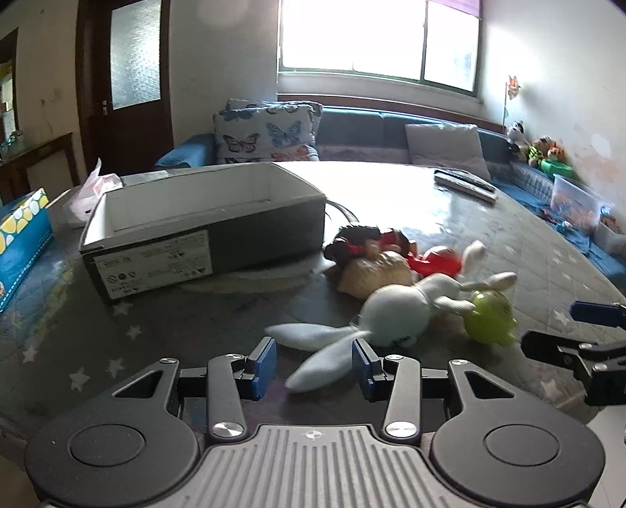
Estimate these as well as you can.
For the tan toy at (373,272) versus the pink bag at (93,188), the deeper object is the pink bag.
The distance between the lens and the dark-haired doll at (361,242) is 11.9 inches.
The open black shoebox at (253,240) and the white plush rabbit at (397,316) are 6.8 inches apart.
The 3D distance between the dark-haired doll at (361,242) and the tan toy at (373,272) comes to 1.6 inches.
